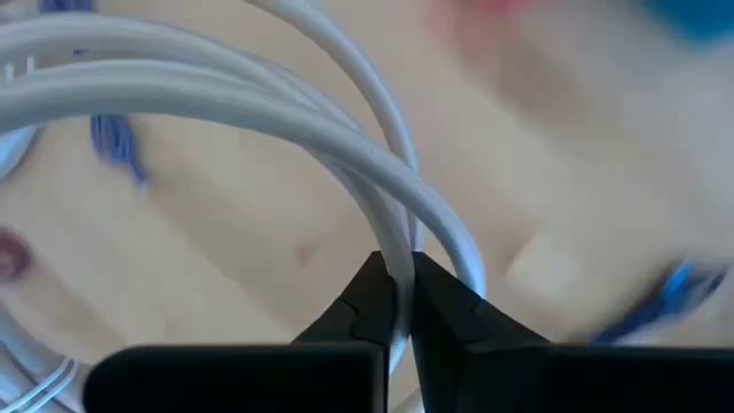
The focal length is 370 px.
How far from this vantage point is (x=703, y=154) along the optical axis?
26.2 centimetres

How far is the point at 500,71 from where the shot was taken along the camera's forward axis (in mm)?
273

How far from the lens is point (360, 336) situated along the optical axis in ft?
0.197

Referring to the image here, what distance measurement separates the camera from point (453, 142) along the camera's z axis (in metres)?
0.275

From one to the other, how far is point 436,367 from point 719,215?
303 mm

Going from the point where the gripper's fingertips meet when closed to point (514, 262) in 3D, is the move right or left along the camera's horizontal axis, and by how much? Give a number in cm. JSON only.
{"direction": "right", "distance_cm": 9.9}

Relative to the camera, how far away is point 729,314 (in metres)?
0.260

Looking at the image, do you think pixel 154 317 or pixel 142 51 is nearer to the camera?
pixel 142 51

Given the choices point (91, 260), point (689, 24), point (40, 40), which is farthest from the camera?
point (91, 260)

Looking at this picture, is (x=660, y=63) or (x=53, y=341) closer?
(x=660, y=63)

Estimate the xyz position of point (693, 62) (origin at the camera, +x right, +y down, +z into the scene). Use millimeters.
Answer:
(234, -101, 262)

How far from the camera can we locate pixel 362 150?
6.6 centimetres

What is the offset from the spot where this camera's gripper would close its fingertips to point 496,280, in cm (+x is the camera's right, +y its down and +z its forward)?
(8.6, 3.7, 16.3)

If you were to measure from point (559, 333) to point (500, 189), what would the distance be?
0.113m

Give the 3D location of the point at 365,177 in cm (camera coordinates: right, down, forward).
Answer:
(0.0, -0.5, 7.0)

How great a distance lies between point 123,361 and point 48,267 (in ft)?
1.168

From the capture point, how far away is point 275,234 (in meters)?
0.285

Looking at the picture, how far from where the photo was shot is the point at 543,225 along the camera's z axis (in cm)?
27.0

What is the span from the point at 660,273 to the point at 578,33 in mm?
183

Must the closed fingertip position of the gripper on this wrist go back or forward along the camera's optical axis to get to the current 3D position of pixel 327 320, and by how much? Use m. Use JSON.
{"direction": "back", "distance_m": 0.043}

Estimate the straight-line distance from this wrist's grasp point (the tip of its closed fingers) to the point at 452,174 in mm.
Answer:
179

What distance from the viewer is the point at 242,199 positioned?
0.287 meters

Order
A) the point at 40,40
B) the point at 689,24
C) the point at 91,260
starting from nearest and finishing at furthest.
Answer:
the point at 40,40 < the point at 689,24 < the point at 91,260

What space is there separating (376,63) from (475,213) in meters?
0.134

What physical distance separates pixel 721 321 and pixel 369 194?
323mm

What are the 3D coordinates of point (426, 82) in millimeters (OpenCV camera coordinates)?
(46, -91, 277)
